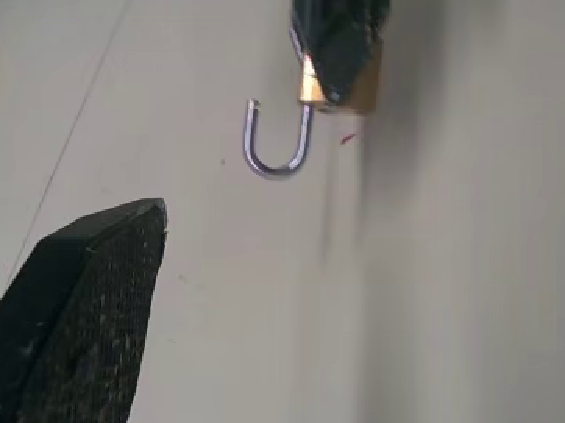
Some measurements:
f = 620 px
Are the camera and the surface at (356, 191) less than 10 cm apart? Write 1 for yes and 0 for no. 0
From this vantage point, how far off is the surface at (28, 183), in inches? Around 15.5 in.
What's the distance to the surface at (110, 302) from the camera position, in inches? Around 3.1 in.
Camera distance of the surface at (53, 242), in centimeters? Around 7.8 cm.
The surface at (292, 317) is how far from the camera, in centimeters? Around 21.2 cm.
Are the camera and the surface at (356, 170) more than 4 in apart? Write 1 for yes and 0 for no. 1
